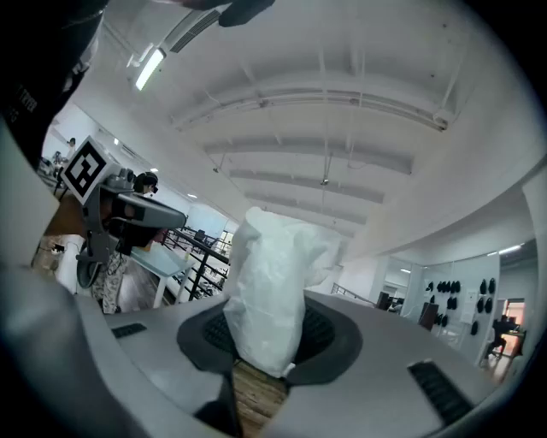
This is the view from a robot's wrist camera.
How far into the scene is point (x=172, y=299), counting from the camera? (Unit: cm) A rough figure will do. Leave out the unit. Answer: 153
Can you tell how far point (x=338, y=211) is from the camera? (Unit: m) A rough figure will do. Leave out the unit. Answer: 4.76
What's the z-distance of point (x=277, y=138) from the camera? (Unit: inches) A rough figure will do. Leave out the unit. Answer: 101
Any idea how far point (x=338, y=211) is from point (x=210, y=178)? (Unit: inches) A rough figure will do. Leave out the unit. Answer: 218
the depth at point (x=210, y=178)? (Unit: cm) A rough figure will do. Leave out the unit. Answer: 516
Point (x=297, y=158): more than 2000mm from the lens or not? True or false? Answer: true
